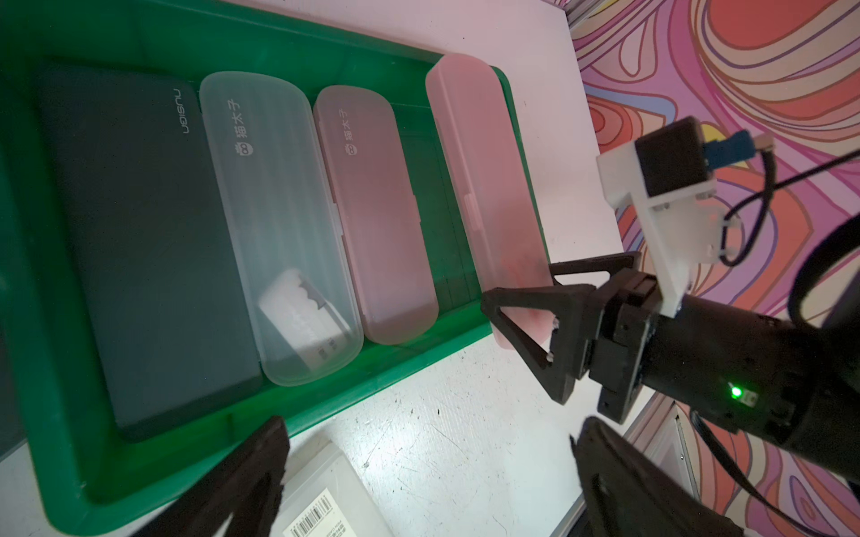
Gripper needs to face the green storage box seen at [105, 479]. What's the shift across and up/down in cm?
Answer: 14.9 cm left and 5.6 cm down
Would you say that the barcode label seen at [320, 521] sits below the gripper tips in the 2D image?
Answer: Yes
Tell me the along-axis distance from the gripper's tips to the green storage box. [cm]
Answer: About 1.8 cm
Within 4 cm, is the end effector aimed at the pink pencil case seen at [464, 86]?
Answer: No
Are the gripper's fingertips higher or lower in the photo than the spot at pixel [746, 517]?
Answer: Higher
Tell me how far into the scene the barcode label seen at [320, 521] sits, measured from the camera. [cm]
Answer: About 20.7 cm
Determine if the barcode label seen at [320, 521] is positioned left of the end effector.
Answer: Yes
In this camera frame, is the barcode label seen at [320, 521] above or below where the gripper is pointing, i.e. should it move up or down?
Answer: Down
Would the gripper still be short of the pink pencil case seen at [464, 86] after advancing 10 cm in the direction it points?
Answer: Yes
